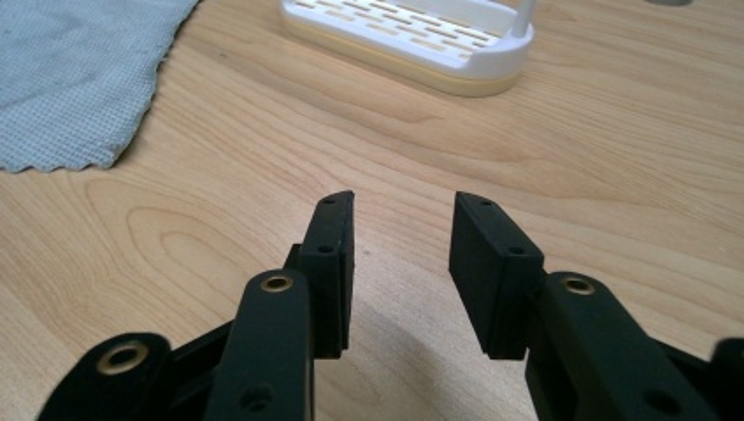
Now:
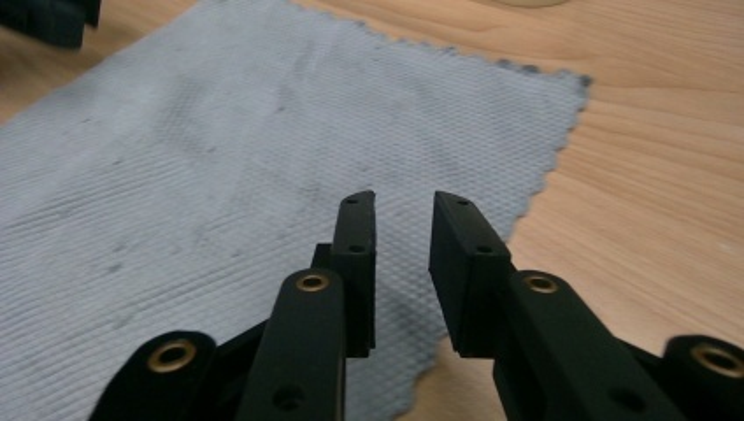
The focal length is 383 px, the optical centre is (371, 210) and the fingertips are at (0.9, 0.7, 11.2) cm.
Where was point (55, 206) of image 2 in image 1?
out of view
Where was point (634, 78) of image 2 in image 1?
[568, 186]
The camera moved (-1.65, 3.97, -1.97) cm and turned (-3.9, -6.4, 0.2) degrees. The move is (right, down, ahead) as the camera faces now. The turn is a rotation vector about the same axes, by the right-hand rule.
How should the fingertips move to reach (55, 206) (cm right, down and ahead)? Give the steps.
In image 1: out of view, so can't triangulate
Depth by eye ≈ 16.4 cm
Right of the camera ≈ -13.7 cm
Down from the camera ≈ -0.2 cm
Offset = (right, down, depth) − fingertips = (-13.7, -0.2, 16.4) − (0.9, 0.7, 11.2) = (-14.6, -0.9, 5.2) cm
Between the fingers? no
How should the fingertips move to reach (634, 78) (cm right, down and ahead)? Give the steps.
In image 1: (568, 186)
Lens distortion: small
Without the rotation = (568, 186) rotated by (3.9, 6.4, -0.2) degrees = (627, 156)
Shift in y = 156 − 78 = 78 px
Pixels from centre = 156 − 210 = -54 px
Depth = (focal length × move down − pixels from centre × move ahead) / shift = (383 × 3.97 − (-54) × (-1.97)) / 78 = (1520.51 − 106.38) / 78 = 1414.13 / 78 = 18.1 cm
Right of the camera ≈ 12.6 cm
Down from the camera ≈ -6.3 cm
Offset = (right, down, depth) − fingertips = (12.6, -6.3, 18.1) − (0.9, 0.7, 11.2) = (11.7, -7.0, 6.9) cm
Between the fingers? no
